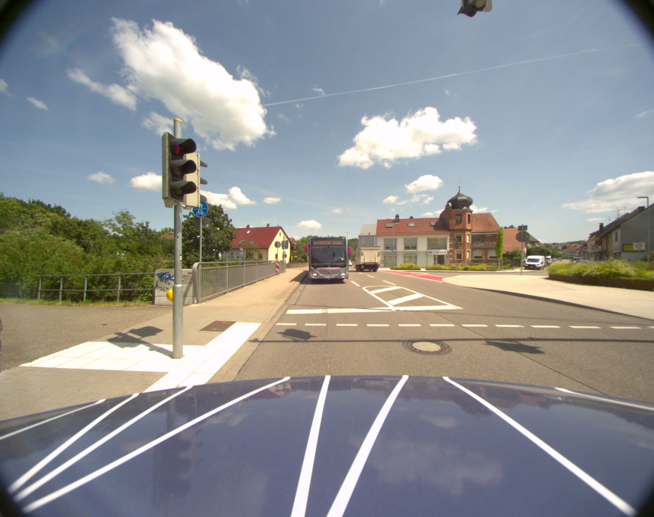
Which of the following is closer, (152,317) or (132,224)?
(152,317)

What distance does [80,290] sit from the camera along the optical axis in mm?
9341

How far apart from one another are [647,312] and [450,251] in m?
35.1

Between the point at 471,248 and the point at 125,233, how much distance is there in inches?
2450

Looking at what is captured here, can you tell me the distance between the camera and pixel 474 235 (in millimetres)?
40740

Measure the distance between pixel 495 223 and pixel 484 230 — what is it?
10.3 ft

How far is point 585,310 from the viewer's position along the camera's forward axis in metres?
6.41

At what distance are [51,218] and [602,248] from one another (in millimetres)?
125146

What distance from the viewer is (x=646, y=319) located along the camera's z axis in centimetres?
564

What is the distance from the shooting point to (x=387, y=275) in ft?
72.4

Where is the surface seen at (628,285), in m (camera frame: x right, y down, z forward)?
(12.55, 1.04, 9.58)

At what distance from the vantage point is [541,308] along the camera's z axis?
728 centimetres

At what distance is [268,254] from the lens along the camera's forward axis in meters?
47.6

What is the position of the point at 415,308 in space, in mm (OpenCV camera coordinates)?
(2893, 1573, 7605)

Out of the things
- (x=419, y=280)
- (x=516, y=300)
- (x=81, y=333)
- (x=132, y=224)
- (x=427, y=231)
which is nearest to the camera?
(x=81, y=333)

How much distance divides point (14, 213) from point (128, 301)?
30.7 metres

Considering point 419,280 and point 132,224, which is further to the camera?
point 132,224

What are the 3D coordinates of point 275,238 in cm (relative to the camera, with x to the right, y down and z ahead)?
(-1135, -491, 4907)

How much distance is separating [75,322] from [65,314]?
1950mm

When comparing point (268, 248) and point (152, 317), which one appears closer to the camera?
point (152, 317)

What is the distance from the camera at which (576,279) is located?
1141cm

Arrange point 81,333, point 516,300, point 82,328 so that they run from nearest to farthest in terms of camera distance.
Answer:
point 81,333 → point 82,328 → point 516,300

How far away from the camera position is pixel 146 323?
219 inches
